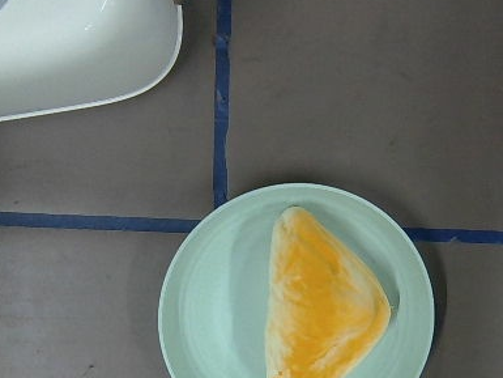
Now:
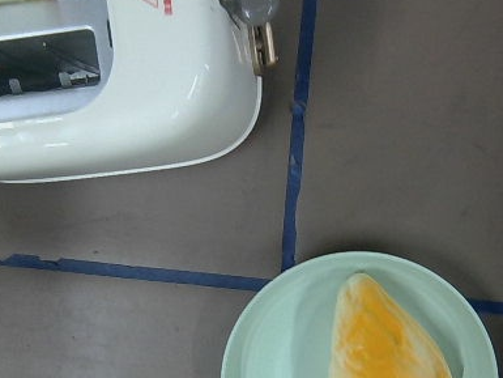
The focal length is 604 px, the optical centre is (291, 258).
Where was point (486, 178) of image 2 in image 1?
[412, 106]
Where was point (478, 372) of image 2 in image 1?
[414, 298]
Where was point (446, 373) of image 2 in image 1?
[383, 300]
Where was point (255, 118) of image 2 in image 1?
[177, 51]
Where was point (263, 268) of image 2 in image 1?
[195, 209]
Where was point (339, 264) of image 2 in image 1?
[272, 199]
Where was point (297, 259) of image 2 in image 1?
[229, 196]
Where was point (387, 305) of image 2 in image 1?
[322, 235]
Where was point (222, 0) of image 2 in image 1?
out of view
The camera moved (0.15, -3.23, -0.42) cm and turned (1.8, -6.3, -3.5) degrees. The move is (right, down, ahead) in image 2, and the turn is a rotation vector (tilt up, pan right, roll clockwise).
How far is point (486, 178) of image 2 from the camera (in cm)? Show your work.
In image 1: (412, 106)
Lens distortion: small
Without the rotation = (412, 106) rotated by (-1.8, 6.3, 3.5) degrees = (491, 132)
Parallax in y = 132 - 178 = -46 px
Pixels from centre = 132 - 258 = -126 px
Depth = (focal length × move down - pixels from centre × move ahead) / parallax = (604 × (-3.23) - (-126) × (-0.42)) / (-46) = (-1950.92 - 52.92) / (-46) = -2003.84 / (-46) = 43.6 cm
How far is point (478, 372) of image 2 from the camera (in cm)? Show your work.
In image 1: (414, 298)
Lens distortion: small
Without the rotation = (414, 298) rotated by (-1.8, 6.3, 3.5) degrees = (482, 328)
Parallax in y = 328 - 372 = -44 px
Pixels from centre = 328 - 258 = 70 px
Depth = (focal length × move down - pixels from centre × move ahead) / parallax = (604 × (-3.23) - 70 × (-0.42)) / (-44) = (-1950.92 - (-29.4)) / (-44) = -1921.52 / (-44) = 43.7 cm
